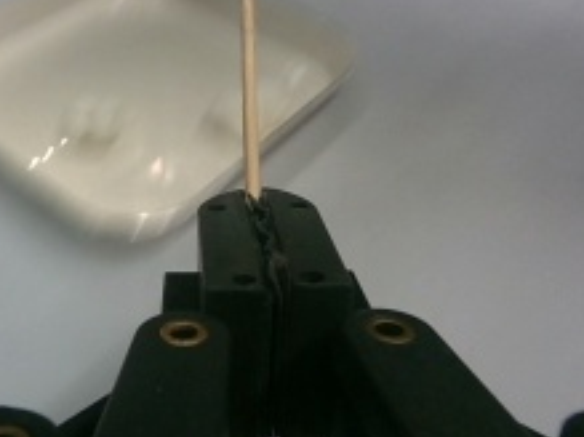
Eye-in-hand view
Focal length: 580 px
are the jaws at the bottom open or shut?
they're pretty much shut.
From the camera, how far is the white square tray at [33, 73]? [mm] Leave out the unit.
246
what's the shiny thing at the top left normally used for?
holding or serving food
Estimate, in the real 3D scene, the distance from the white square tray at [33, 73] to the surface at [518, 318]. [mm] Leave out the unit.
217
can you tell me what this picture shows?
a black gripper is holding a thin wooden stick over a pale surface, with a blurry white dish behind it.
